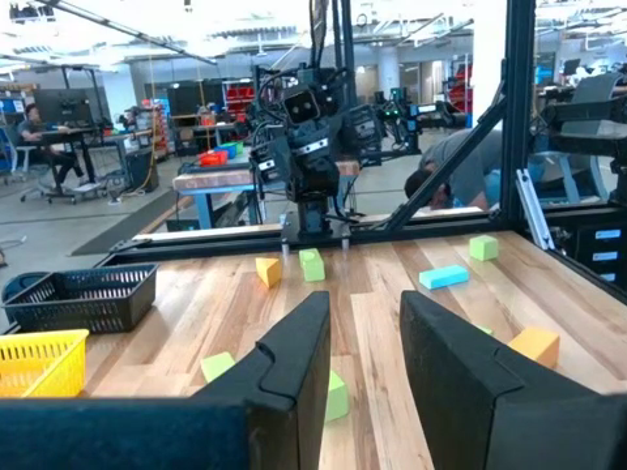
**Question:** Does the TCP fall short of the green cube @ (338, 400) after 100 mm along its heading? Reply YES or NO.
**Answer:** YES

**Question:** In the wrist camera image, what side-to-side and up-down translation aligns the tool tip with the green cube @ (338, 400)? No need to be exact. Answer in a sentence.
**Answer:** Aiming the tool tip at the green cube @ (338, 400) without moving forward requires 5 mm left and 191 mm down.

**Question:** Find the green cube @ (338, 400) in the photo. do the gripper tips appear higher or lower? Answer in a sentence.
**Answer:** The gripper tips are higher in the photo.

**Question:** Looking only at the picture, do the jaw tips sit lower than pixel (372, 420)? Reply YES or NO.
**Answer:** NO.

